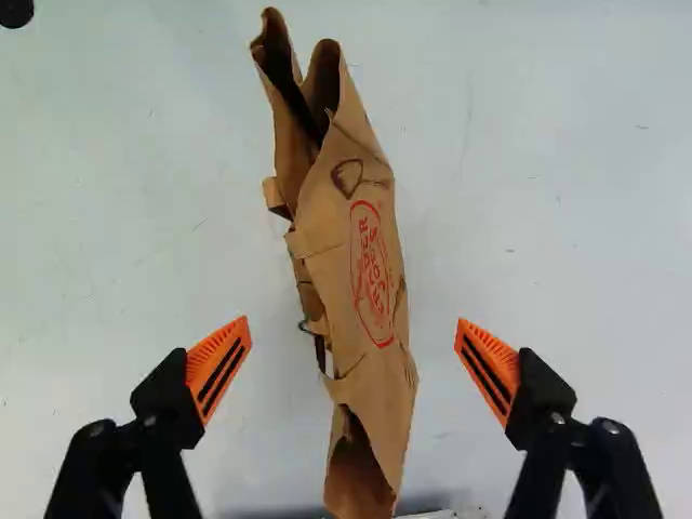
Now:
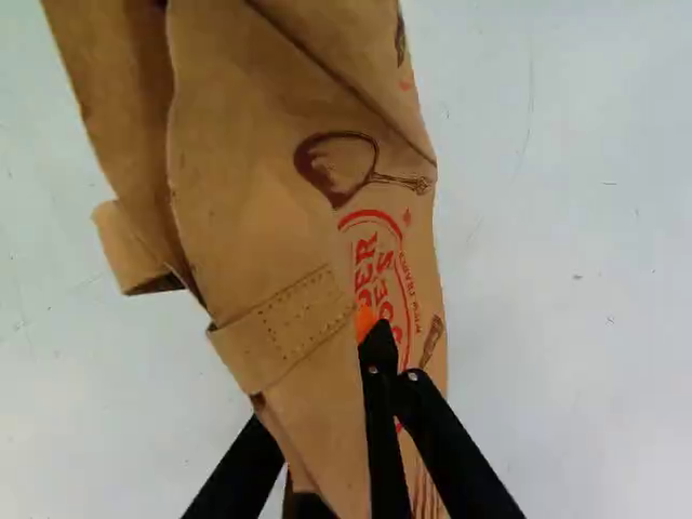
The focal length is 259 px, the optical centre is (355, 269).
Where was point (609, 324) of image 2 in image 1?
[537, 287]
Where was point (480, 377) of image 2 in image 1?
[436, 327]
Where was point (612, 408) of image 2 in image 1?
[544, 352]
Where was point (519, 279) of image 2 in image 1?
[463, 252]
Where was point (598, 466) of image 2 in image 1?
hidden
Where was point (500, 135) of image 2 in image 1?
[445, 144]
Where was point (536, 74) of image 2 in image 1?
[474, 95]
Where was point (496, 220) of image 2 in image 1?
[445, 208]
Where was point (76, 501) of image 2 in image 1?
hidden
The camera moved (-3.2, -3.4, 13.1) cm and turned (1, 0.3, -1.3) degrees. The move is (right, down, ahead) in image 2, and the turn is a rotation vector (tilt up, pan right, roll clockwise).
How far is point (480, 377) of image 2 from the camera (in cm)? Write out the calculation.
Match in image 1: (436, 327)
Lens distortion: small
Without the rotation = (436, 327) rotated by (-1, -0.3, 1.3) degrees = (433, 333)
Shift in x = 433 − 480 = -47 px
Pixels from centre = 433 − 355 = 78 px
Depth = (focal length × move right − pixels from centre × move ahead) ÷ shift = (259 × (-3.2) − 78 × 13.1) ÷ (-47) = (-828.8 − 1021.8) ÷ (-47) = -1850.6 ÷ (-47) = 39.4 cm
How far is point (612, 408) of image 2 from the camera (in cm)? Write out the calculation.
Match in image 1: (544, 352)
Lens distortion: too large to triangulate
Depth ≈ 41.9 cm
